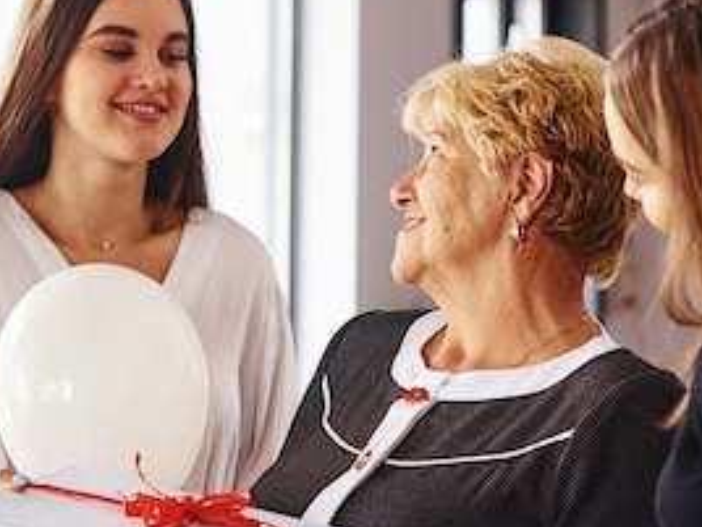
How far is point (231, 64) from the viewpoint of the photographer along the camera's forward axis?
18.2ft

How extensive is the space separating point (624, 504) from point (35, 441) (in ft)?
2.04

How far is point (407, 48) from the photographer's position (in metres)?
5.88

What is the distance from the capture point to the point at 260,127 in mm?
5706

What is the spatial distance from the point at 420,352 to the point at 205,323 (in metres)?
0.29

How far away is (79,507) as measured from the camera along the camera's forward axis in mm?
1465

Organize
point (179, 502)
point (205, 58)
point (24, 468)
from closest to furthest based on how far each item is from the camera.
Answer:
point (179, 502) → point (24, 468) → point (205, 58)

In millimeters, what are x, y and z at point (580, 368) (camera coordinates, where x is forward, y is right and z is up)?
(1533, 211, -96)

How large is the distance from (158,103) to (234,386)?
12.6 inches

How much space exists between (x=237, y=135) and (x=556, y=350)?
405cm

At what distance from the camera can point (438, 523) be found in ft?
4.93

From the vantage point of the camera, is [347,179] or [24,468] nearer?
[24,468]

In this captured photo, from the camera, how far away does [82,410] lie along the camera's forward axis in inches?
66.3

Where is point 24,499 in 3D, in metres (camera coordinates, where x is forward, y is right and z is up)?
(1.47, -0.28, -0.20)

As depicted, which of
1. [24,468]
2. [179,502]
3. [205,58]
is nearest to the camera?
[179,502]

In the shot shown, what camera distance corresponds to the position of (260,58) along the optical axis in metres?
5.69

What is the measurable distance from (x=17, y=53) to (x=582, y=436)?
0.81m

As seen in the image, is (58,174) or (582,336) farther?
(58,174)

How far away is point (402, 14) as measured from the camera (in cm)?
583

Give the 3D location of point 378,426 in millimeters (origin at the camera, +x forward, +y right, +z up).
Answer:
(1641, 27, -159)

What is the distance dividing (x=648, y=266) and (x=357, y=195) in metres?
2.88

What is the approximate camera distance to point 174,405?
5.57ft
